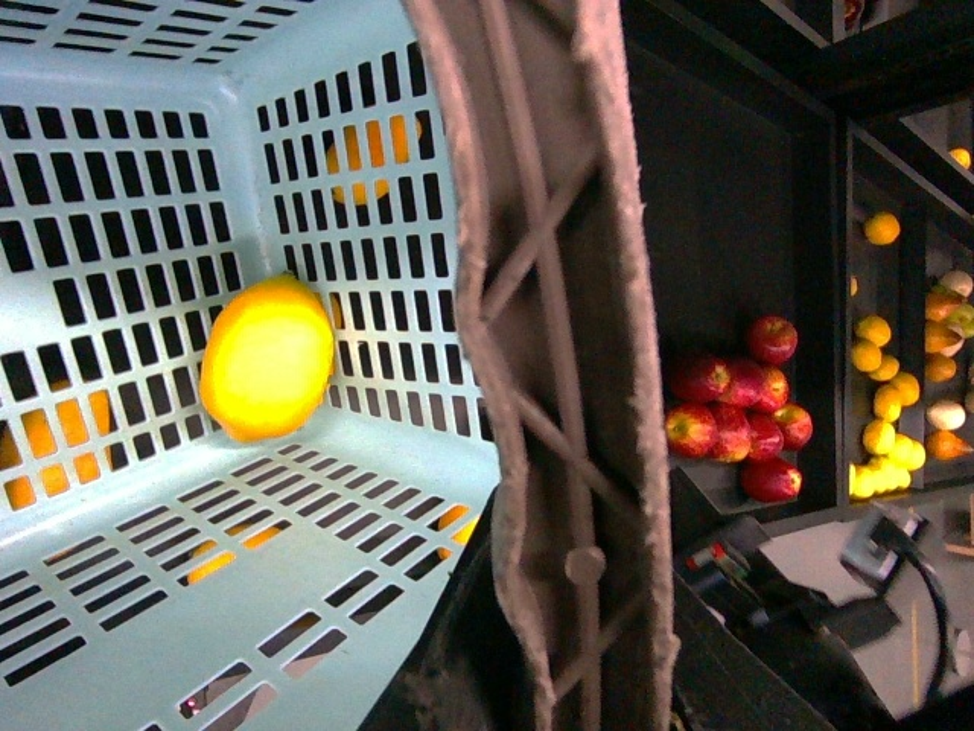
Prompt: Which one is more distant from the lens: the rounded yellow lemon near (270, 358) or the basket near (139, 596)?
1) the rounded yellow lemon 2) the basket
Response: 1

